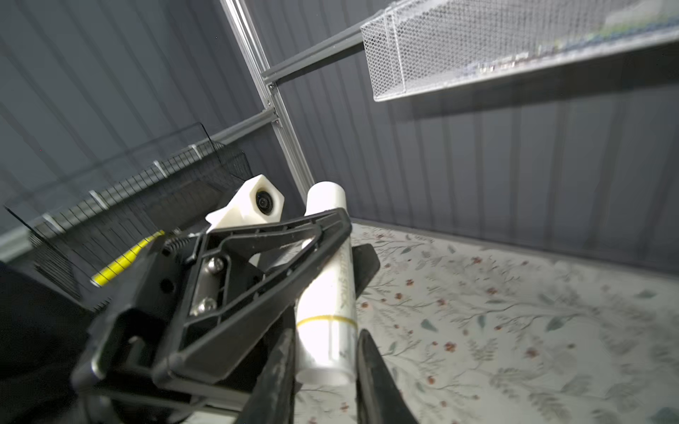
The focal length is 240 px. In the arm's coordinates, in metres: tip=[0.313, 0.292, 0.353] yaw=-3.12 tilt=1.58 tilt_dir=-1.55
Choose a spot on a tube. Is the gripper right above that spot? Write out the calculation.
Tube: at (329, 305)
Where the gripper would land: below the image
Error right in the image ≈ 0.007 m
Error up in the image ≈ 0.004 m
Image right, in the arm's axes = (cos(yaw), sin(yaw)) = (cos(-3.12), sin(-3.12)) = (-1.000, -0.022)
Image up, in the arm's axes = (-sin(yaw), cos(yaw)) = (0.022, -1.000)
Move = error right * image right + error up * image up = 0.007 * (-1.000, -0.022) + 0.004 * (0.022, -1.000) = (-0.007, -0.004) m
New position = tip + move = (0.313, 0.292) + (-0.007, -0.004) = (0.306, 0.288) m
Length of the move = sqrt((-0.007)^2 + (-0.004)^2) = 0.008 m
Lined up (within 0.02 m)? 0.008 < 0.02, so yes
